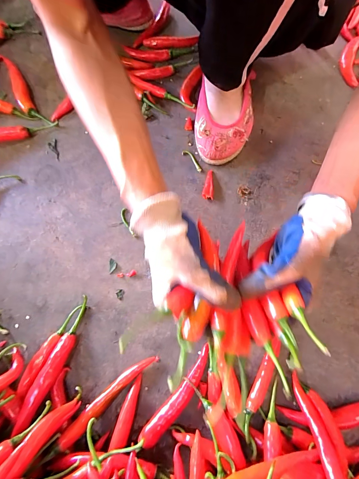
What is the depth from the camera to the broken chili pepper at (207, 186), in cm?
41.6
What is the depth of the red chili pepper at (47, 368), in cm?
32.0
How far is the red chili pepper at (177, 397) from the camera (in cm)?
31.9
